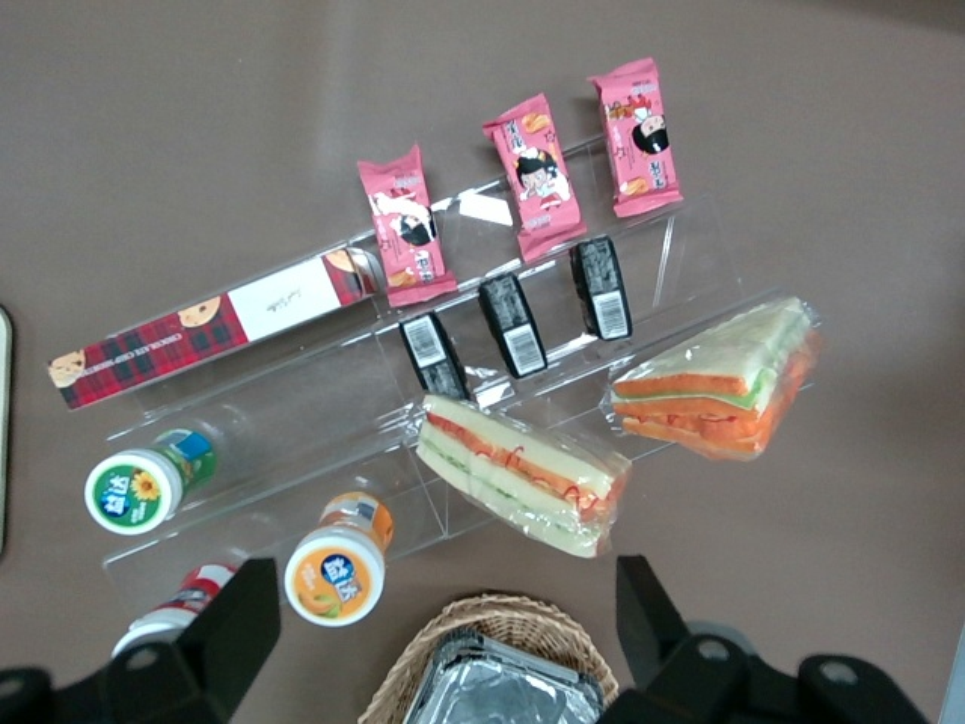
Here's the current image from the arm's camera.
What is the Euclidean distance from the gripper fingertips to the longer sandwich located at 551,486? Estimated at 17.7 cm.
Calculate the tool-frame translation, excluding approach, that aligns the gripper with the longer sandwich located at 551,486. Move 4.4 cm to the right and 3.8 cm down.
